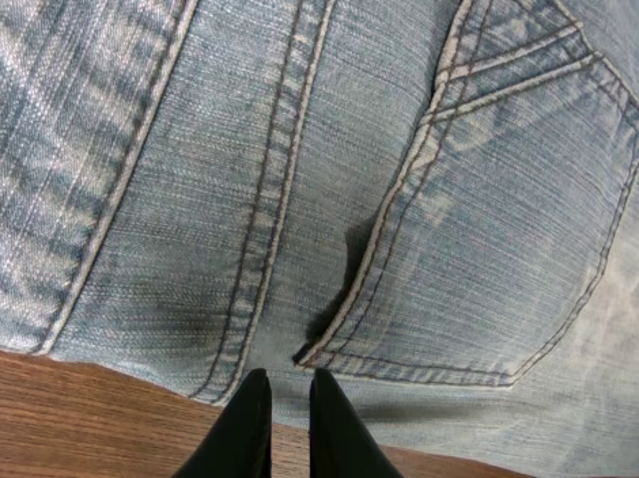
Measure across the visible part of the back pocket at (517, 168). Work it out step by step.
Physical size ≈ 13.2 cm
Edges: (420, 382), (580, 32)
Size in pixels = √((580 - 420)² + (382 - 32)²) = 385 px
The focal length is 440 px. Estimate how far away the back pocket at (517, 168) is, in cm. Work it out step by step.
Distance from the camera = focal length · physical size / size in pixels = 440 · 13.2 / 385 = 15.1 cm
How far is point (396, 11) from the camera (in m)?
0.116
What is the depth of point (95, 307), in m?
0.098
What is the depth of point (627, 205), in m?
0.190
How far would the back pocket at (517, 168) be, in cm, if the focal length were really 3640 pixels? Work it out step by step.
Distance from the camera = focal length · physical size / size in pixels = 3640 · 13.2 / 385 = 124.8 cm
